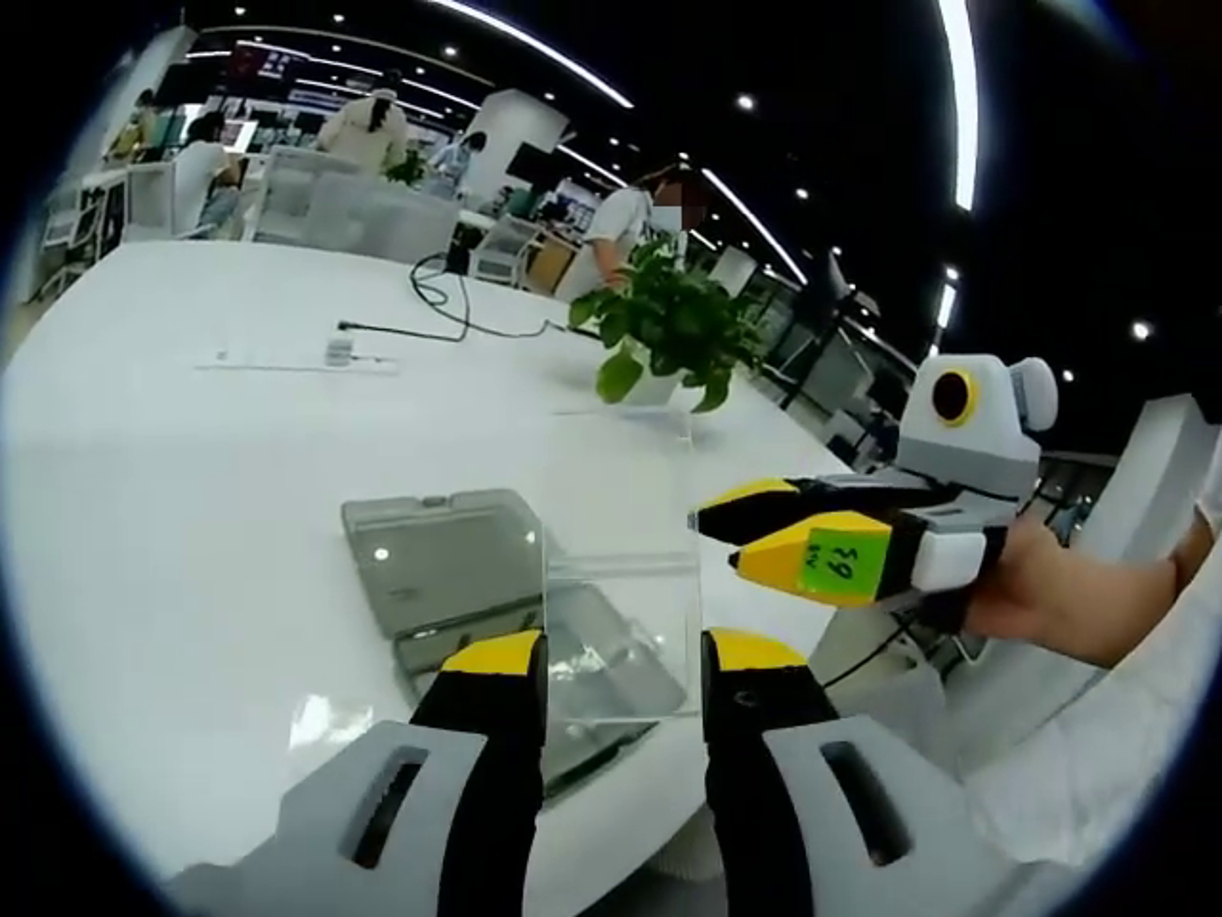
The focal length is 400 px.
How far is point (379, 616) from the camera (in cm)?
19.7
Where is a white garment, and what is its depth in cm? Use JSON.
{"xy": [375, 151], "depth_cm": 121.3}
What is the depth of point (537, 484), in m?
0.444
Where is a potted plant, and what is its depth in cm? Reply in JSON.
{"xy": [673, 325], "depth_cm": 63.5}
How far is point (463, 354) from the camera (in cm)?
61.6
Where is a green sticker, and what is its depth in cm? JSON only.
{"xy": [842, 564], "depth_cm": 10.4}
